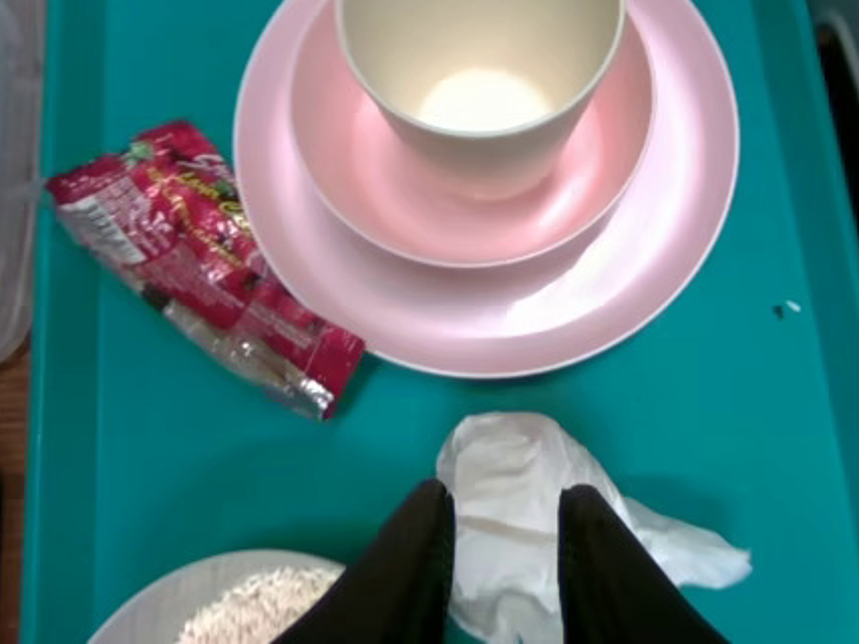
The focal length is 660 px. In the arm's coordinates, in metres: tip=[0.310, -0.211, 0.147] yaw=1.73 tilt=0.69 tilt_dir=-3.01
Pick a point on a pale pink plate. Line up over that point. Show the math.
Pale pink plate: at (513, 320)
Spot straight below the gripper: (497, 475)
Error right in the image ≈ 0.006 m
Error up in the image ≈ 0.054 m
Image right, in the arm's axes = (cos(yaw), sin(yaw)) = (cos(1.73), sin(1.73)) = (-0.159, 0.987)
Image up, in the arm's axes = (-sin(yaw), cos(yaw)) = (-0.987, -0.159)
Move = error right * image right + error up * image up = 0.006 * (-0.159, 0.987) + 0.054 * (-0.987, -0.159) = (-0.054, -0.003) m
New position = tip + move = (0.310, -0.211) + (-0.054, -0.003) = (0.256, -0.214) m
Distance to move = sqrt((-0.054)^2 + (-0.003)^2) = 0.054 m
Lined up before the move (within 0.02 m)? 0.054 >= 0.02, so no
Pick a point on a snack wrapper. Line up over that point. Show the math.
Snack wrapper: at (147, 202)
Spot straight below the gripper: (497, 475)
Error right in the image ≈ -0.131 m
Error up in the image ≈ 0.095 m
Image right, in the arm's axes = (cos(yaw), sin(yaw)) = (cos(1.73), sin(1.73)) = (-0.159, 0.987)
Image up, in the arm's axes = (-sin(yaw), cos(yaw)) = (-0.987, -0.159)
Move = error right * image right + error up * image up = -0.131 * (-0.159, 0.987) + 0.095 * (-0.987, -0.159) = (-0.073, -0.144) m
New position = tip + move = (0.310, -0.211) + (-0.073, -0.144) = (0.237, -0.355) m
Distance to move = sqrt((-0.073)^2 + (-0.144)^2) = 0.161 m
Lined up before the move (within 0.02 m)? 0.161 >= 0.02, so no
